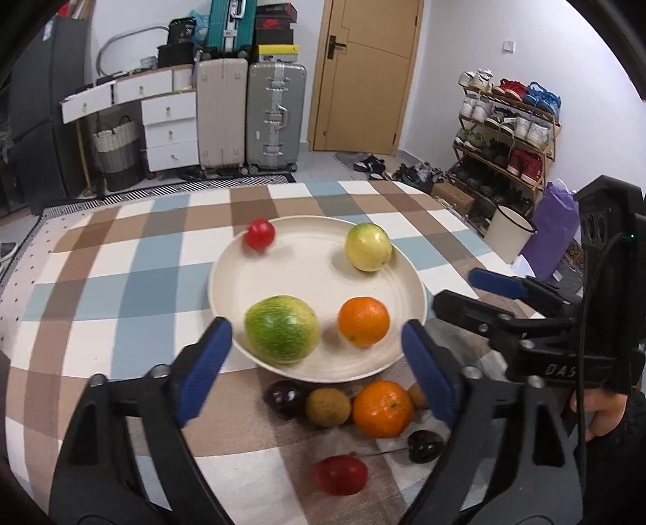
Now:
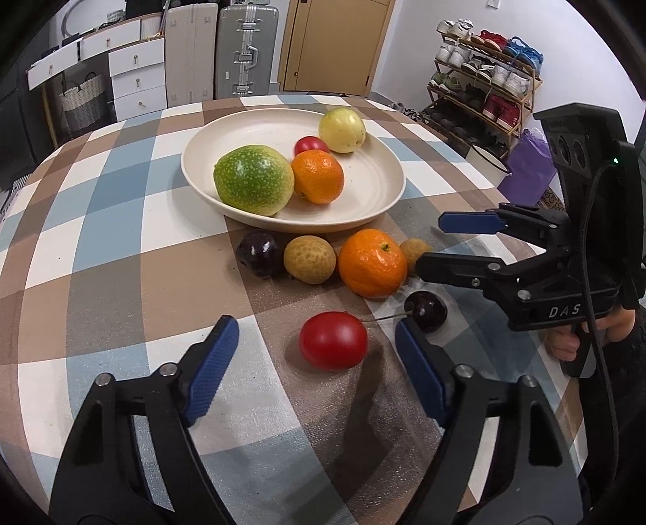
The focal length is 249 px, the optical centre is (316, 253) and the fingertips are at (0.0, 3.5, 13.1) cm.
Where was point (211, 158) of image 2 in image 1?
[240, 286]
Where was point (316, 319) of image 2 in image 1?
[328, 462]
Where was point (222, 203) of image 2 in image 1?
[252, 356]
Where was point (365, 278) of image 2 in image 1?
[374, 429]
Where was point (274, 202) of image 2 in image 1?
[300, 358]
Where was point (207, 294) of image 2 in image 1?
[237, 427]
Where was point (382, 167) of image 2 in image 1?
[405, 285]
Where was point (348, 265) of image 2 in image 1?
[360, 418]
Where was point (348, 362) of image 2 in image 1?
[351, 491]
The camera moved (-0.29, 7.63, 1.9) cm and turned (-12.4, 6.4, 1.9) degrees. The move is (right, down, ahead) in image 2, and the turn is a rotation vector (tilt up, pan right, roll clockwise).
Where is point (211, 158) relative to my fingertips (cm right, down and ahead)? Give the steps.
Same point in image 1: (240, 286)
Lens distortion: too large to triangulate
Estimated depth ≈ 23.4 cm
Right of the camera ≈ -11.1 cm
Down from the camera ≈ -10.0 cm
Offset = (right, down, depth) - fingertips = (-11.1, -10.0, 23.4) - (0.0, 3.5, 13.1) = (-11.1, -13.5, 10.3) cm
Between the fingers? no
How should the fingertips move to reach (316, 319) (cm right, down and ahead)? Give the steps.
Same point in image 1: (328, 462)
Lens distortion: too large to triangulate
Estimated depth ≈ 13.2 cm
Right of the camera = (x - centre x) · depth / focal length = (316 - 316) · 13.2 / 249 = 0.0 cm
Down from the camera = (y - centre y) · depth / focal length = (319 - 253) · 13.2 / 249 = 3.5 cm
Offset = (right, down, depth) - fingertips = (0.0, 3.5, 13.2) - (0.0, 3.5, 13.1) = (0.0, 0.0, 0.1) cm
Between the fingers? yes
